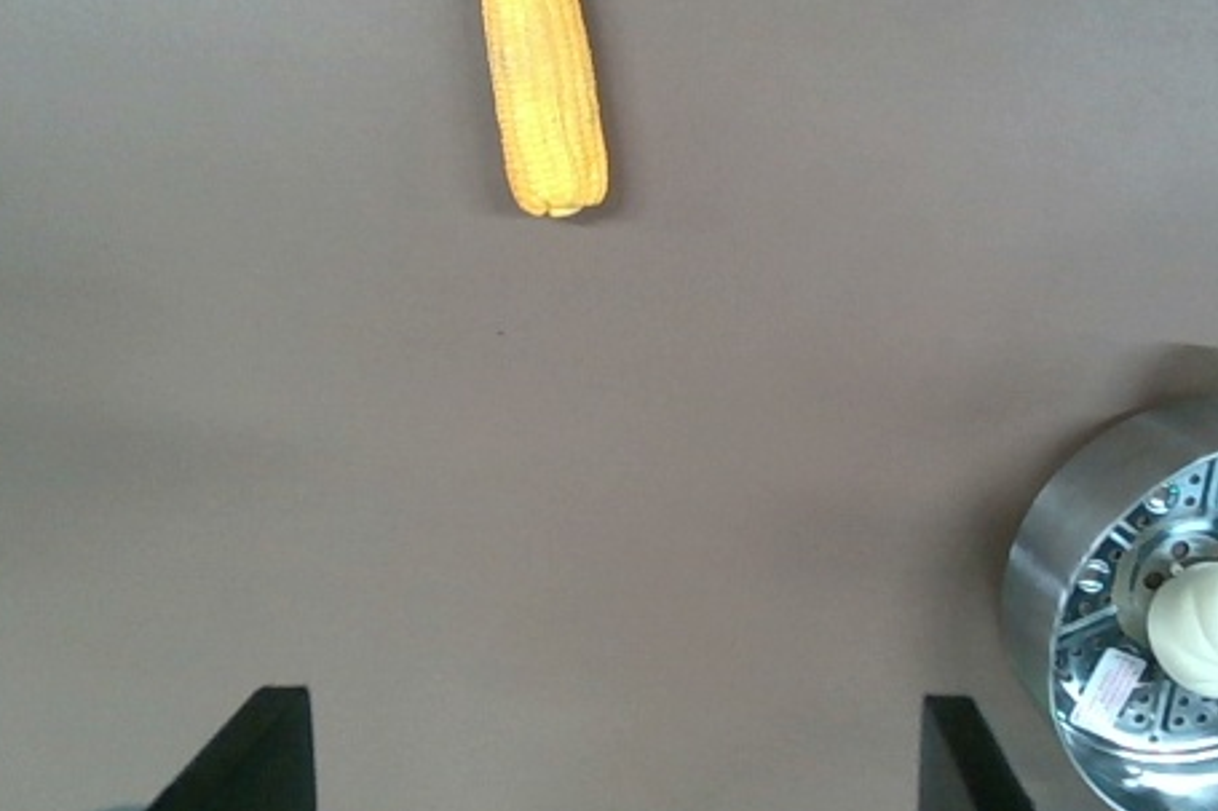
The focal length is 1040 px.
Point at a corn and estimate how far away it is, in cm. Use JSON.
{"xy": [531, 4], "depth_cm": 48.5}
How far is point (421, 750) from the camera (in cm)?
61.8
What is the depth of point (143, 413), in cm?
56.5
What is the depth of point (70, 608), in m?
0.587
